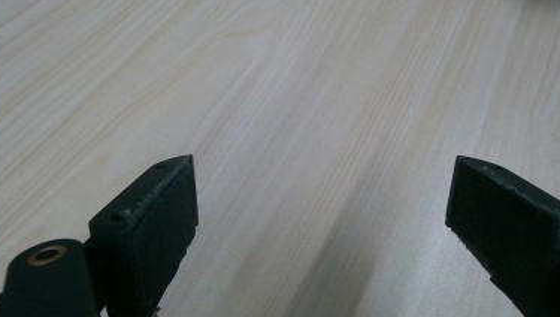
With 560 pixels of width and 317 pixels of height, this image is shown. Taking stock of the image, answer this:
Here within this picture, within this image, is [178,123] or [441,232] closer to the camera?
[441,232]

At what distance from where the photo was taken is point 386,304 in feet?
0.419

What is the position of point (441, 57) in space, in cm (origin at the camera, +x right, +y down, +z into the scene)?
(9.2, -5.7, 17.9)

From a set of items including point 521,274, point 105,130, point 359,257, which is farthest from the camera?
point 105,130

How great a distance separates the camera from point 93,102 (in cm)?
16.9

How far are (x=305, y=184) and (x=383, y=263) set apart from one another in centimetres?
4.7

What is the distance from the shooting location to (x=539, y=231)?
65 millimetres

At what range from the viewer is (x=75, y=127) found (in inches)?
6.43

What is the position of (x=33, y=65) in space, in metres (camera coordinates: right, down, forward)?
(-0.134, -0.051, 0.180)

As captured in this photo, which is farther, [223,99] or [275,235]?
[223,99]

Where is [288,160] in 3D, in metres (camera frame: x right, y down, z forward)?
(0.004, 0.001, 0.154)

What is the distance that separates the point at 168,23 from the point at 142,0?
0.087 ft

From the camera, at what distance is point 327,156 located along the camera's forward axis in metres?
0.155

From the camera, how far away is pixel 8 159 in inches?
6.19

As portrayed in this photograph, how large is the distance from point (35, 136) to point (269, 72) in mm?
120

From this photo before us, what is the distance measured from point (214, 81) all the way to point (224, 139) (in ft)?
0.117

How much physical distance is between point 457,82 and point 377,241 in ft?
0.329

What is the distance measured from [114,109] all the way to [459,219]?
0.161 m

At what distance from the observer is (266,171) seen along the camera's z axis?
15.2cm

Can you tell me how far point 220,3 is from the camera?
198mm

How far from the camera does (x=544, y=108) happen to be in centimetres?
16.4

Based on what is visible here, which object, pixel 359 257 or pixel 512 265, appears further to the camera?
pixel 359 257

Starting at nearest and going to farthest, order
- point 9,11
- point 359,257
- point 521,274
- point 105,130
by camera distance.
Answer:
point 521,274 → point 359,257 → point 105,130 → point 9,11
